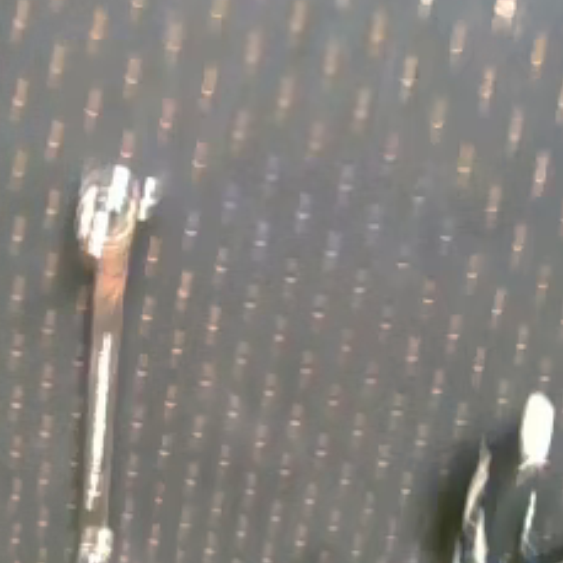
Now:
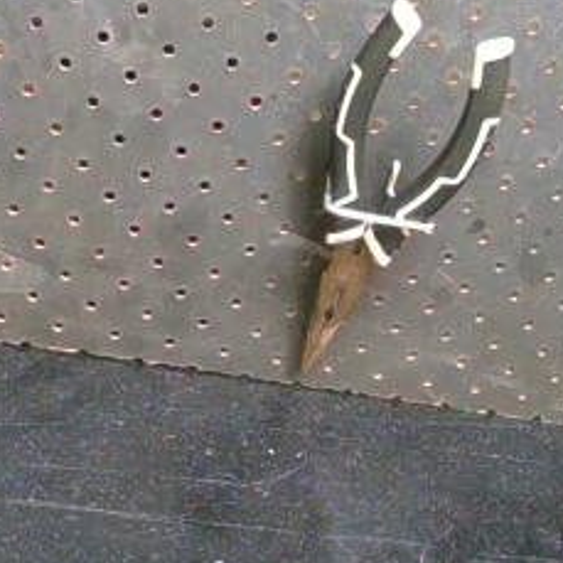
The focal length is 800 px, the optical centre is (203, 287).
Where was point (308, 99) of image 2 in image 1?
[436, 457]
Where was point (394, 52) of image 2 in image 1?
[521, 459]
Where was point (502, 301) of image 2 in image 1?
out of view
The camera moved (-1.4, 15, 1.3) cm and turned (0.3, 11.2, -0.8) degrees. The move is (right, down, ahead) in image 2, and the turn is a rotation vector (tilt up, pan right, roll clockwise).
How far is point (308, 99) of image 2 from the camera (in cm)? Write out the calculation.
Match in image 1: (436, 457)
Lens distortion: small
Without the rotation = (436, 457) rotated by (-0.3, -11.2, 0.8) degrees = (271, 457)
Shift in y = 457 - 99 = 358 px
Pixels from centre = 457 - 287 = 170 px
Depth = (focal length · move down - pixels from centre · move ahead) / shift = (800 · 15 - 170 · 1.3) / 358 = (12000 - 221) / 358 = 11779 / 358 = 32.9 cm
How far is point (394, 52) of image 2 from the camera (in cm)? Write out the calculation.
Match in image 1: (521, 459)
Lens distortion: small
Without the rotation = (521, 459) rotated by (-0.3, -11.2, 0.8) degrees = (349, 457)
Shift in y = 457 - 52 = 405 px
Pixels from centre = 457 - 287 = 170 px
Depth = (focal length · move down - pixels from centre · move ahead) / shift = (800 · 15 - 170 · 1.3) / 405 = (12000 - 221) / 405 = 11779 / 405 = 29.1 cm
